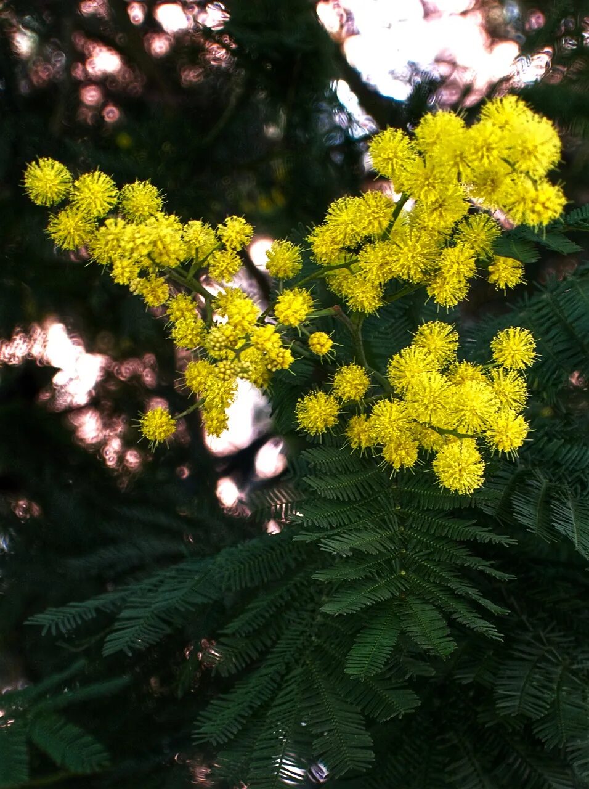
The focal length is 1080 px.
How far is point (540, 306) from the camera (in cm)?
22.2
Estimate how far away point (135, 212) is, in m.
0.191
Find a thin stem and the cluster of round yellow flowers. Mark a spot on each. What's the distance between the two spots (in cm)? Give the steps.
Thin stem: at (363, 352), depth ≈ 20.1 cm
Cluster of round yellow flowers: at (355, 273), depth ≈ 19.4 cm
Difference in the image plane ≈ 1.4 cm
Depth difference = 20.1 − 19.4 = 0.7 cm
Total distance = √(difference in the image plane² + depth difference²) = √(1.4² + 0.7²) = 1.6 cm
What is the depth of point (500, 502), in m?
0.199
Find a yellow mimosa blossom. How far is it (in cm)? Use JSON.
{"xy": [459, 466], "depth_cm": 18.6}
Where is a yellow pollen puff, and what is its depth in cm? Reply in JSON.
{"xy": [429, 399], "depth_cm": 18.7}
